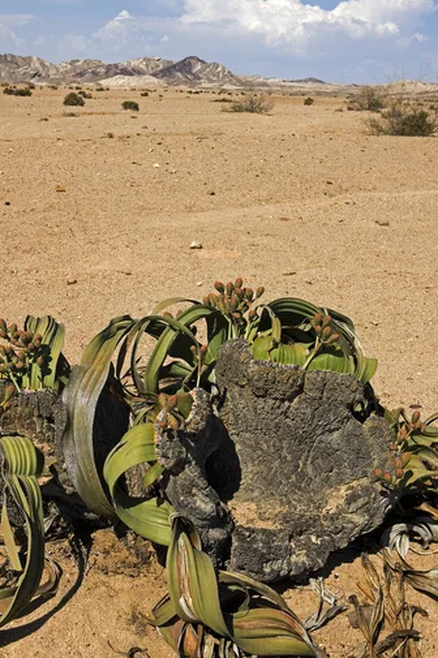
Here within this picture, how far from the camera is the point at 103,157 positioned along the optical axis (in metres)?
7.84

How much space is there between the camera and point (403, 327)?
383 centimetres

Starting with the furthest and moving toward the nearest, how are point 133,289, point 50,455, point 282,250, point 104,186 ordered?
point 104,186, point 282,250, point 133,289, point 50,455

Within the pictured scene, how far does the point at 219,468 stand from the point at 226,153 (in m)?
6.75

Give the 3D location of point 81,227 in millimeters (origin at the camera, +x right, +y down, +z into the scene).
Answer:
(-1105, -816, 5586)

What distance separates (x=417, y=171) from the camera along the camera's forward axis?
26.9 ft

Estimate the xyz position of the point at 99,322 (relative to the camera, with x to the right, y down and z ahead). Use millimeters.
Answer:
(-654, -35, 3797)

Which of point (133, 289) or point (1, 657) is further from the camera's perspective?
point (133, 289)

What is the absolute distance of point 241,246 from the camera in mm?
5140

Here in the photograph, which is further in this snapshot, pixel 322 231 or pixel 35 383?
pixel 322 231

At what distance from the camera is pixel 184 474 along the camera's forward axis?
5.47 feet

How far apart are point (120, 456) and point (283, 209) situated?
490 cm

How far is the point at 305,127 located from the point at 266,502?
10.0 metres

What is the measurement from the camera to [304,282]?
447 cm

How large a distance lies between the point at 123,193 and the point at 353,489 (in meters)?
5.16

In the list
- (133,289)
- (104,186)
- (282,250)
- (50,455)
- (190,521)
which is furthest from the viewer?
(104,186)

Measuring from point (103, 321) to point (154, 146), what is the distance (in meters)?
5.08

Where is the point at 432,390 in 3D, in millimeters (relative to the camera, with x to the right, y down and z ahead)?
(955, 275, 3121)

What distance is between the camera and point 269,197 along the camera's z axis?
6.70 metres

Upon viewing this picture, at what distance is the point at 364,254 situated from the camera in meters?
5.05

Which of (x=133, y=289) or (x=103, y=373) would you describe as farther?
(x=133, y=289)

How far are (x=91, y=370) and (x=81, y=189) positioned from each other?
16.9 feet

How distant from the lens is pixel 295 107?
17.9m
